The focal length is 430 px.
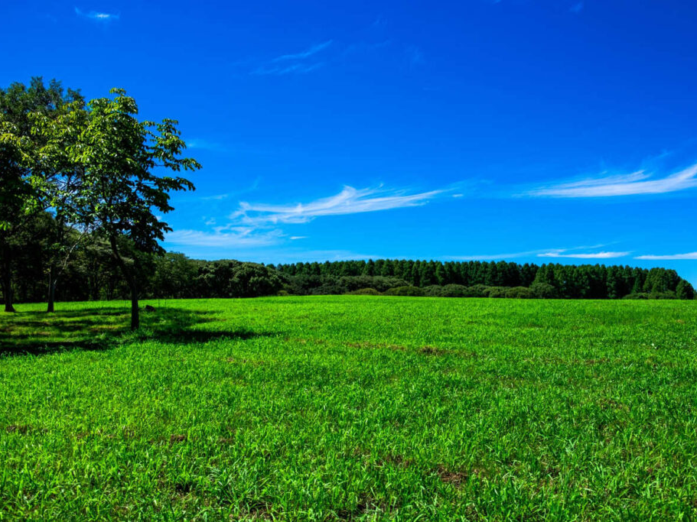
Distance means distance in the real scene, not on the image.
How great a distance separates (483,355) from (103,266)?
5441 cm

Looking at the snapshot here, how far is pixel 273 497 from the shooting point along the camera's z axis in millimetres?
3916

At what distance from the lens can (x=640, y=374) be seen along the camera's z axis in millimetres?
9195

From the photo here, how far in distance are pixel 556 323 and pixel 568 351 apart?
7583 millimetres

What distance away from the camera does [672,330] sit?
16.8m

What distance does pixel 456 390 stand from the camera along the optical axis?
7.59 m

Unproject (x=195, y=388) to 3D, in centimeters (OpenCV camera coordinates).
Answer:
(-271, 227, 769)

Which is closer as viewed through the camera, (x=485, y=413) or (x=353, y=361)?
(x=485, y=413)

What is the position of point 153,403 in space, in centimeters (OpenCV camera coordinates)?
(-300, 221, 670)

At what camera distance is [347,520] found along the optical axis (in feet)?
12.0

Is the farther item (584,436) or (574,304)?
(574,304)

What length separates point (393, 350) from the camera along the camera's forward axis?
486 inches

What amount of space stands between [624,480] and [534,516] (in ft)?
4.20

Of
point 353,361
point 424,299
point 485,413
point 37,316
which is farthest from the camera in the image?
point 424,299

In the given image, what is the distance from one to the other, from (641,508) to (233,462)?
392 cm

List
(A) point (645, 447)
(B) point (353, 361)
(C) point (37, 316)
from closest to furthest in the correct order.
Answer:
(A) point (645, 447)
(B) point (353, 361)
(C) point (37, 316)

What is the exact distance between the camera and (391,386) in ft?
25.7

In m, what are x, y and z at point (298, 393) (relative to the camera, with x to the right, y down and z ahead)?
(-0.83, 2.23, 7.23)

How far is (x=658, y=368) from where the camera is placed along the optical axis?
985cm

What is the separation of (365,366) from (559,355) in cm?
580

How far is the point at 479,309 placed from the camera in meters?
25.7

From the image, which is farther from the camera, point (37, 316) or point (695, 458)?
point (37, 316)

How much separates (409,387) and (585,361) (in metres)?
5.83
